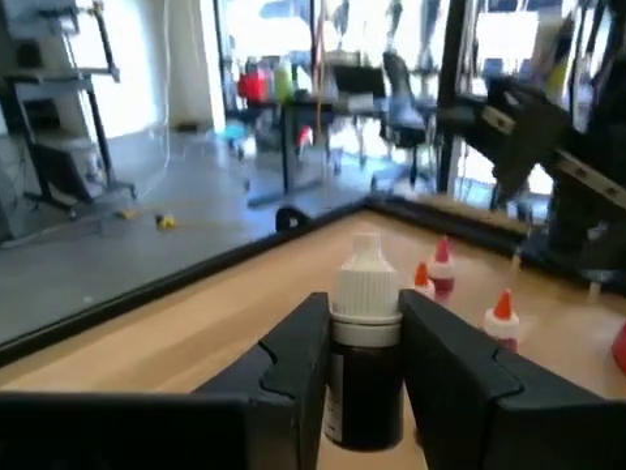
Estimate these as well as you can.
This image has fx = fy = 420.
Is distance camera to the white-capped dropper bottle located at (x=364, y=342) smaller than 3 inches?
No
Between point (x=398, y=139) and point (x=256, y=358), which is nearer the lens?
Point (x=256, y=358)
Estimate the distance from the camera to point (x=433, y=422). I need it in inches.
About 3.2 inches
Estimate depth: point (x=17, y=407). I need it in inches.
About 1.4 inches
Point (x=407, y=124) or point (x=231, y=21), which one's closer?
Point (x=407, y=124)
Depth estimate for point (x=321, y=336), please. I need it in inches.
About 3.2 inches
